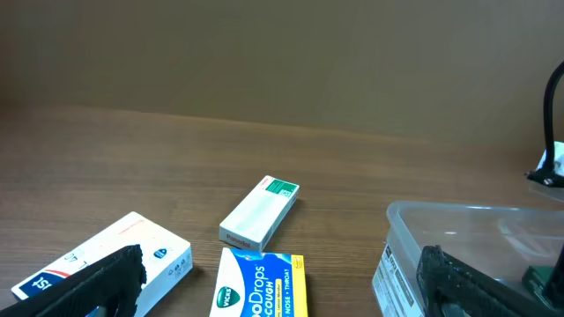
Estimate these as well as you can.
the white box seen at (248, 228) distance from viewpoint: 0.305 m
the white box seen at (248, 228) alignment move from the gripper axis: 0.037 m left, 0.129 m down
